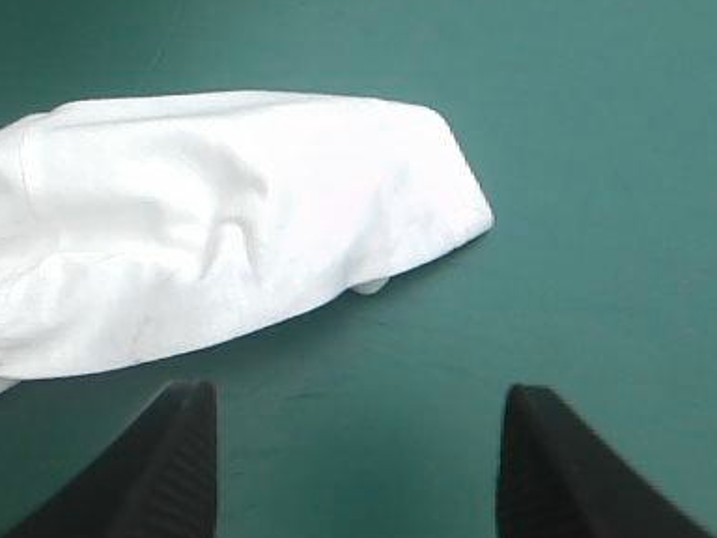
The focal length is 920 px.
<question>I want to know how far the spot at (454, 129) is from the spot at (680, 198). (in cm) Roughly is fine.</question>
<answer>Roughly 9 centimeters.</answer>
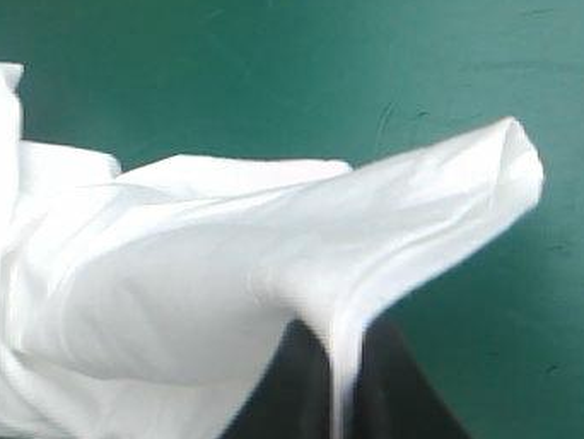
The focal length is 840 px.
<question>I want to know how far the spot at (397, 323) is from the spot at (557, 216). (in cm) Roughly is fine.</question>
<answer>Roughly 7 centimeters.</answer>
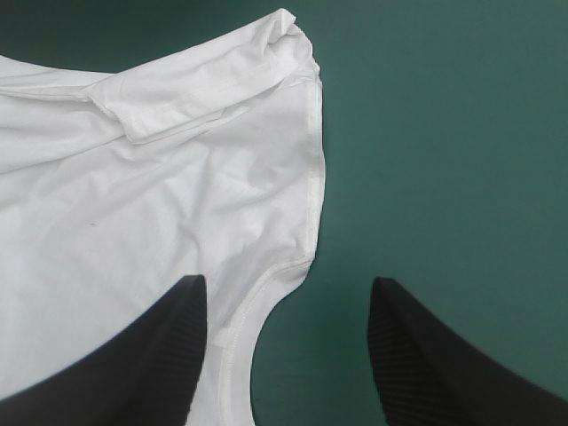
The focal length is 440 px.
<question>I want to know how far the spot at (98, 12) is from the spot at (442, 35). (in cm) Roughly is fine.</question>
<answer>Roughly 33 centimeters.</answer>
